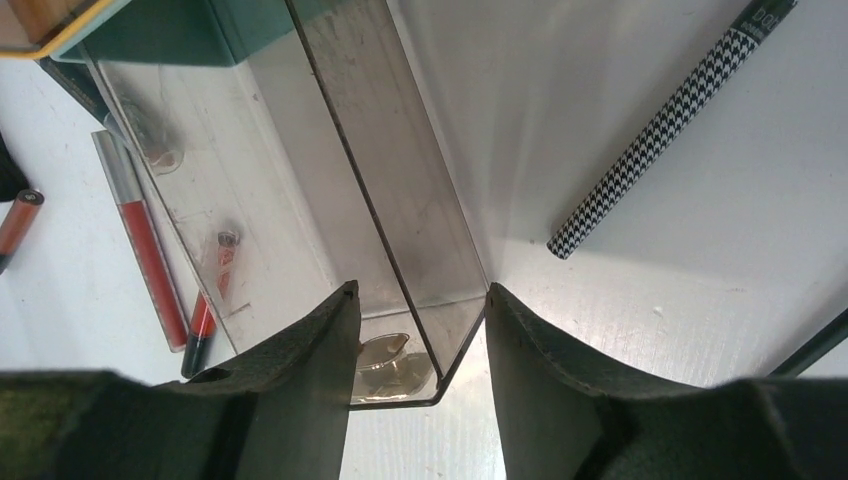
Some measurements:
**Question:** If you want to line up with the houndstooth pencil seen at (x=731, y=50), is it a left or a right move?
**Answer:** right

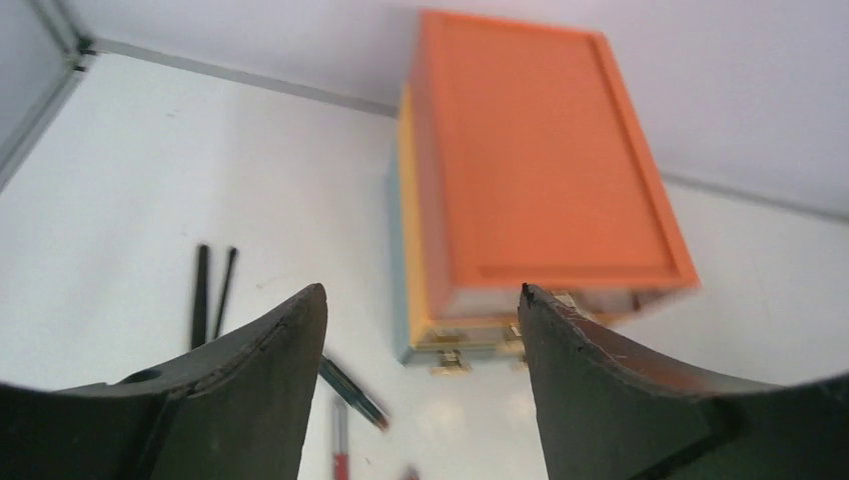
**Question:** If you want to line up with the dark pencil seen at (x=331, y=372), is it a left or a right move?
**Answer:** left

